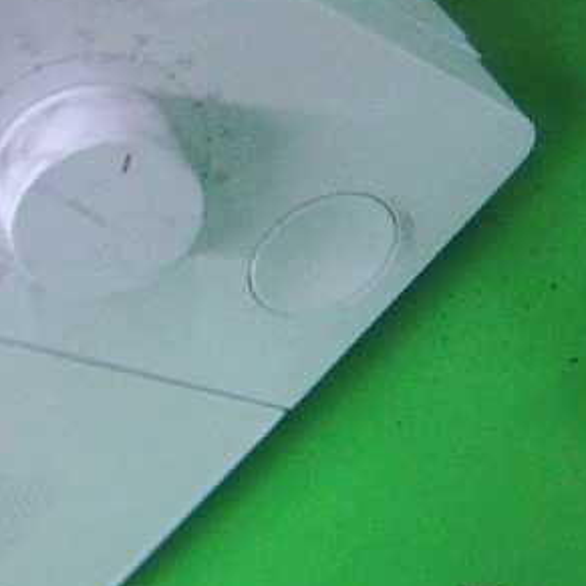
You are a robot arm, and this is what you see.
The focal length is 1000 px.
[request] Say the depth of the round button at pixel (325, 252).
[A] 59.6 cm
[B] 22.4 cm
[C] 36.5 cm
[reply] [B] 22.4 cm
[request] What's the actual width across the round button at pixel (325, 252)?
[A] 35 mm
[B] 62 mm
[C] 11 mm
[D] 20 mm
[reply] [A] 35 mm
